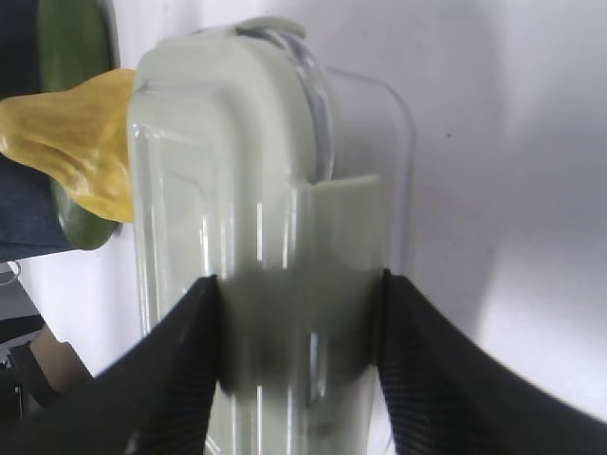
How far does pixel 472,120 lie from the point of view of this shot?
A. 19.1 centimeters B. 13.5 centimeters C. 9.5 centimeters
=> B. 13.5 centimeters
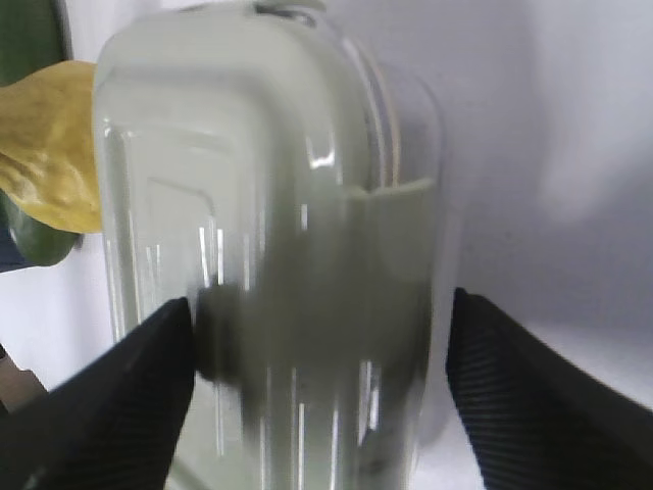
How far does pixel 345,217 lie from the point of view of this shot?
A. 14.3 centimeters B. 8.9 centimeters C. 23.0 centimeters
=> B. 8.9 centimeters
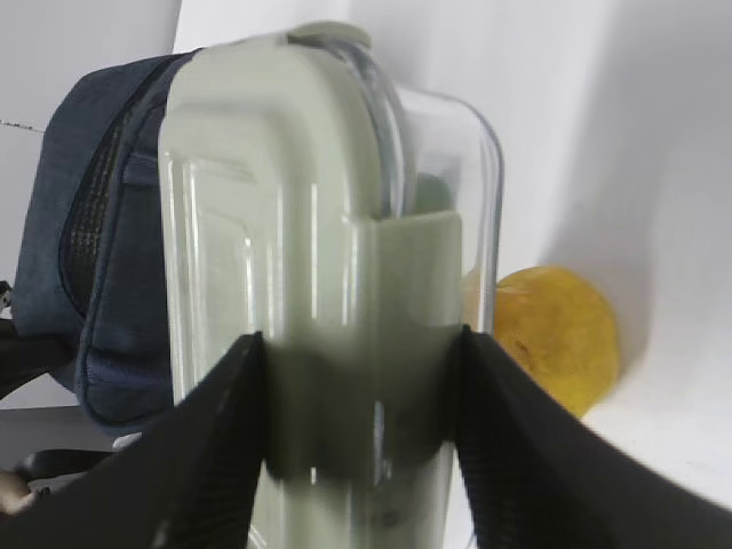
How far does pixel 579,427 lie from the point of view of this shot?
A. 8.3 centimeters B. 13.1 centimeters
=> A. 8.3 centimeters
